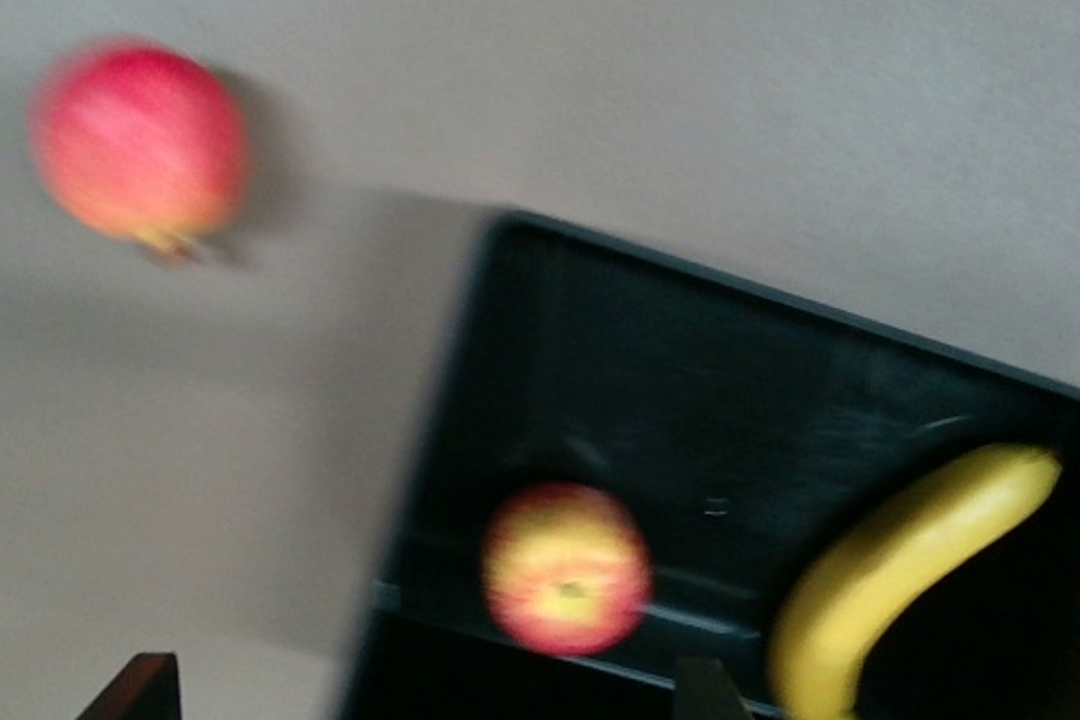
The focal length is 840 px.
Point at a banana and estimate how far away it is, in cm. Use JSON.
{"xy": [961, 506], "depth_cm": 38.7}
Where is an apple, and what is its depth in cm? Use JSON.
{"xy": [567, 564], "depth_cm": 36.6}
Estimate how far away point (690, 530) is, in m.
0.435
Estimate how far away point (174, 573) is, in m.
0.450
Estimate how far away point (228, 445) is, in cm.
42.6
